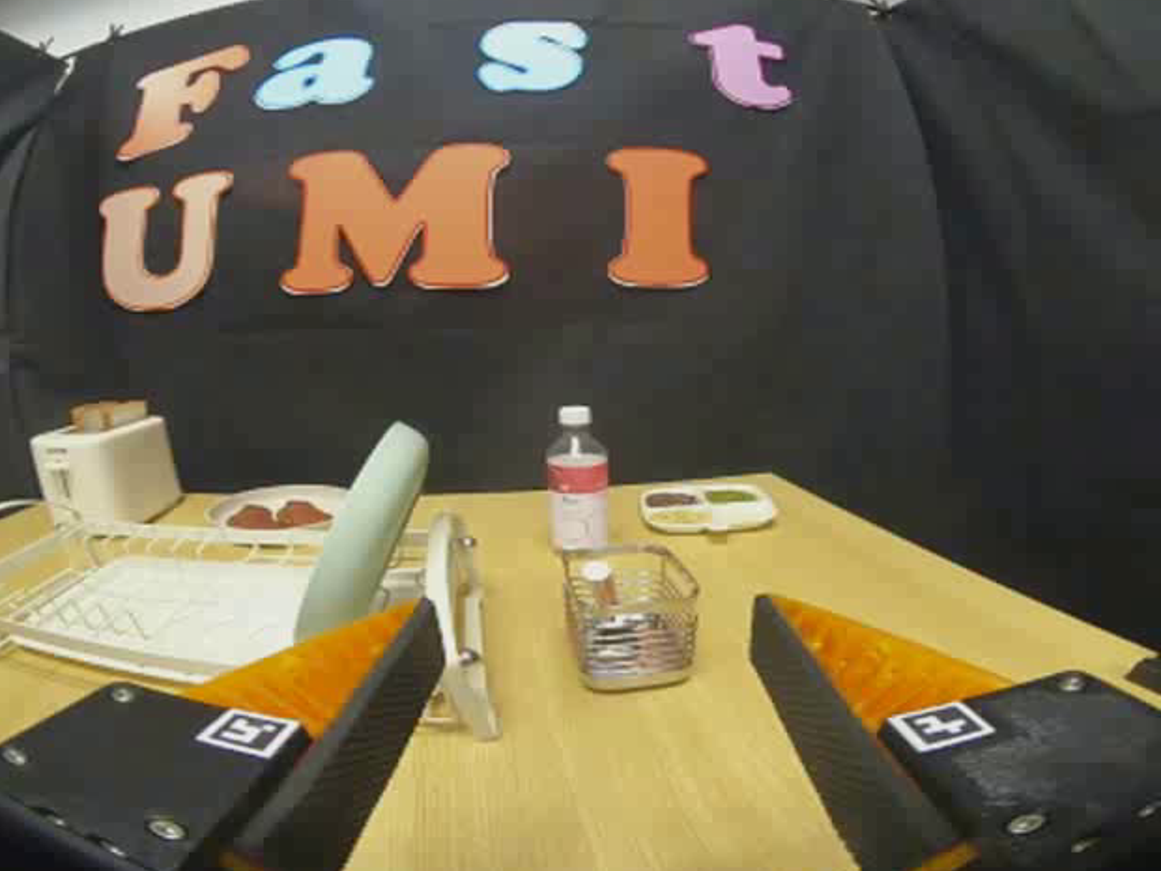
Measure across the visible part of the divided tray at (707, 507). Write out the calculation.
Real size ≈ 15.7 cm
Edge pixels: (640, 507), (774, 507)
Apparent size = 774 − 640 = 134 px
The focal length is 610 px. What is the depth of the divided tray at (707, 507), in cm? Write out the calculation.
Depth = focal length × real size ÷ apparent size = 610 × 15.7 ÷ 134 = 71.5 cm
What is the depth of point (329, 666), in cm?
10.6
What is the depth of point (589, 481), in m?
0.56
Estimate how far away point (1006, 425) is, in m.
0.79
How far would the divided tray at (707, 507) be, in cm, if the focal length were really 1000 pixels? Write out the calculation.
Depth = focal length × real size ÷ apparent size = 1000 × 15.7 ÷ 134 = 117.2 cm
